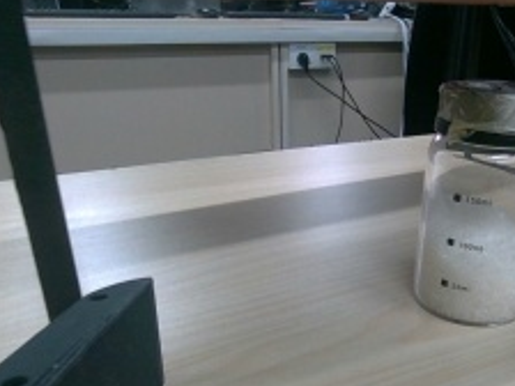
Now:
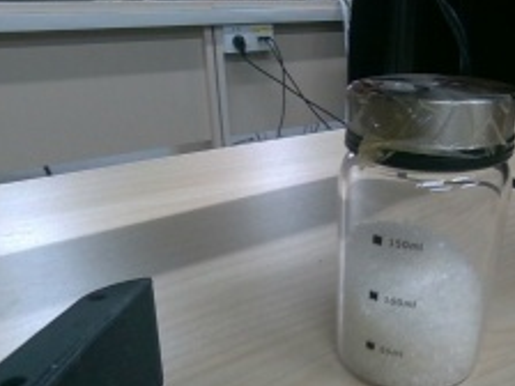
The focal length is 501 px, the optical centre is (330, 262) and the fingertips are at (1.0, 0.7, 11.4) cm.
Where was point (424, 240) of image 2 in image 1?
[493, 198]
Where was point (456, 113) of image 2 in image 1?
out of view
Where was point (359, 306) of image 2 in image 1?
[438, 251]
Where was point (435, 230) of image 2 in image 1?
[502, 192]
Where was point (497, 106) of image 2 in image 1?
out of view
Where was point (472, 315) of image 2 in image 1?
out of view
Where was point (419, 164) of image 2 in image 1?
[493, 141]
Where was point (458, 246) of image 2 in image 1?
out of view
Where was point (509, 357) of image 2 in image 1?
out of view
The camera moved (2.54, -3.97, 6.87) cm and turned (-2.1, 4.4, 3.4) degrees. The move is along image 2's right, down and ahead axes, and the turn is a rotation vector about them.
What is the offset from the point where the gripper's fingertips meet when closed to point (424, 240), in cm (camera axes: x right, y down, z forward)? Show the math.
In image 1: (493, 198)
Lens distortion: small
Corrected for the turn = (493, 198) rotated by (2.1, -4.4, -3.4) degrees = (448, 173)
Disparity in y = 173 - 240 = -67 px
Pixels from centre = 173 - 262 = -89 px
Depth = (focal length × move down - pixels from centre × move ahead) / disparity = (501 × (-3.97) - (-89) × 6.87) / (-67) = (-1988.97 - (-611.43)) / (-67) = -1377.54 / (-67) = 20.6 cm
Right of the camera = (x - centre x) × depth / focal length = (424 - 330) × 20.6 / 501 = 3.9 cm
Down from the camera = (y - centre y) × depth / focal length = (240 - 262) × 20.6 / 501 = -0.9 cm
Offset = (right, down, depth) - fingertips = (3.9, -0.9, 20.6) - (1.0, 0.7, 11.4) = (2.9, -1.6, 9.2) cm
Between the fingers? no
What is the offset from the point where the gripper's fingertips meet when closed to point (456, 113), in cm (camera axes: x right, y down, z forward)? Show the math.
In image 1: out of view, so can't triangulate
Estimated depth ≈ 18.4 cm
Right of the camera = (x - centre x) × depth / focal length = (456 - 330) × 18.4 / 501 = 4.6 cm
Down from the camera = (y - centre y) × depth / focal length = (113 - 262) × 18.4 / 501 = -5.5 cm
Offset = (right, down, depth) - fingertips = (4.6, -5.5, 18.4) - (1.0, 0.7, 11.4) = (3.6, -6.2, 7.0) cm
Between the fingers? no
